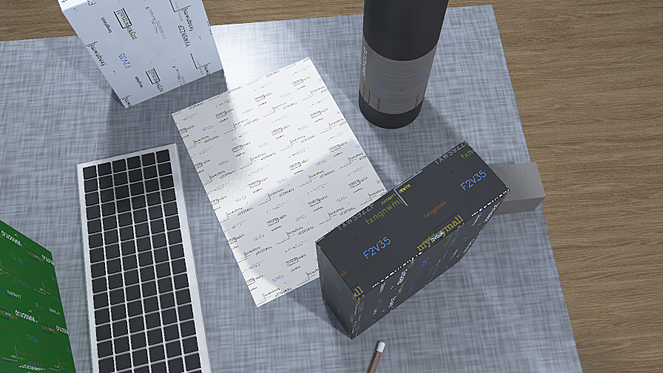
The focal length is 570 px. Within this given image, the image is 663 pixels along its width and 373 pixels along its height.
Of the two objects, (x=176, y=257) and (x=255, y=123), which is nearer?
(x=176, y=257)

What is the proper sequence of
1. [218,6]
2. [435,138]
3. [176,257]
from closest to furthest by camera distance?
[176,257] < [435,138] < [218,6]

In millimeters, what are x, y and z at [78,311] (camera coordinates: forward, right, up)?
(685, -302, -150)

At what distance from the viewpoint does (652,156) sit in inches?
62.60

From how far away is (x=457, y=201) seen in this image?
1.639ft

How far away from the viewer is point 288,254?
0.710 metres

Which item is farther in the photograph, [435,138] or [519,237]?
[435,138]

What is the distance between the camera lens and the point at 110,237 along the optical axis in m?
0.704

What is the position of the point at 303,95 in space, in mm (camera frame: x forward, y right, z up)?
(800, -40, 126)

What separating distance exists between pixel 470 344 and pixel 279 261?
24.7 centimetres

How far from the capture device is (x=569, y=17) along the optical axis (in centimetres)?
178.2

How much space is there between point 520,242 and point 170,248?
43.1 centimetres

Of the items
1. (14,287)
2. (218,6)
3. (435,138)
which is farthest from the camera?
(218,6)

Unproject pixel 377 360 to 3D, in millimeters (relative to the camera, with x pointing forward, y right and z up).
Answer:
(653, 52, -197)

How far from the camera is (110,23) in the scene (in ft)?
2.152

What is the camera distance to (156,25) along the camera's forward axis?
2.267 ft

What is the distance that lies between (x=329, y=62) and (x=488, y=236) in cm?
32.9

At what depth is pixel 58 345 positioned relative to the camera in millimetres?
636

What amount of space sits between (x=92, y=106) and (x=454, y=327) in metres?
0.566

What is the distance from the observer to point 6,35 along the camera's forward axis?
5.840 feet

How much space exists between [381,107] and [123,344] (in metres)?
0.418

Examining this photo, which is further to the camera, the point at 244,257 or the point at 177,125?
the point at 177,125

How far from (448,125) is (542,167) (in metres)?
0.905
